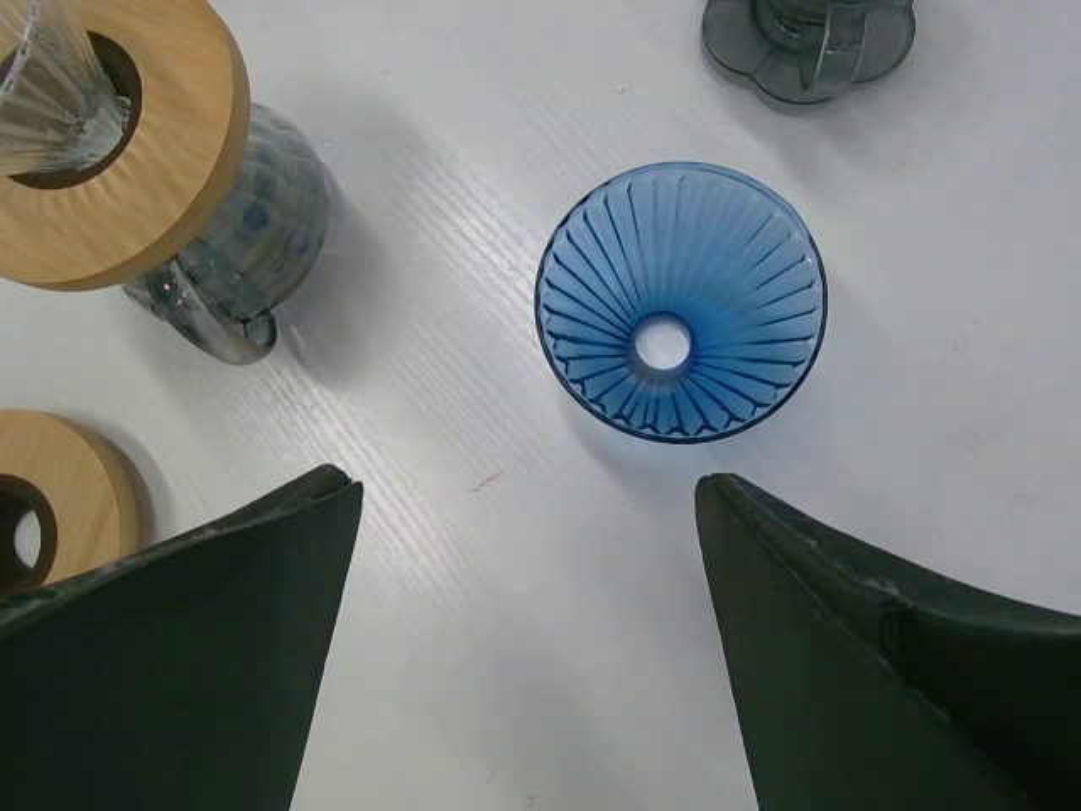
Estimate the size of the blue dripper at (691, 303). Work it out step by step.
Physical size: about 9.3 cm
Edges: (536, 303), (826, 303)
Apparent size = 826 - 536 = 290 px
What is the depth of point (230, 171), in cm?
21.7
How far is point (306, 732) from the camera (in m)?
0.120
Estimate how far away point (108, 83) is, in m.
0.212
